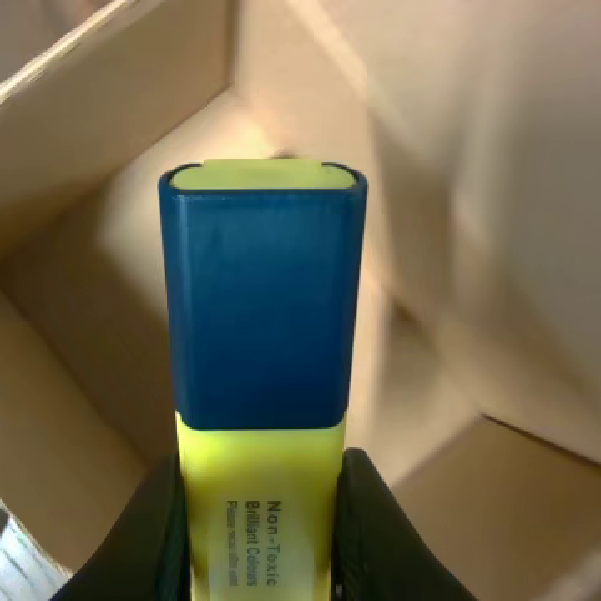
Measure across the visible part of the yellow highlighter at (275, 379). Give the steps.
Actual size ~ 2.3 cm
Endpoints: (174, 379), (348, 379)
Apparent size = 348 - 174 = 174 px
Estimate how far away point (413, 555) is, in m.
0.06
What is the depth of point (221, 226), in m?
0.06
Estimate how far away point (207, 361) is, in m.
0.07
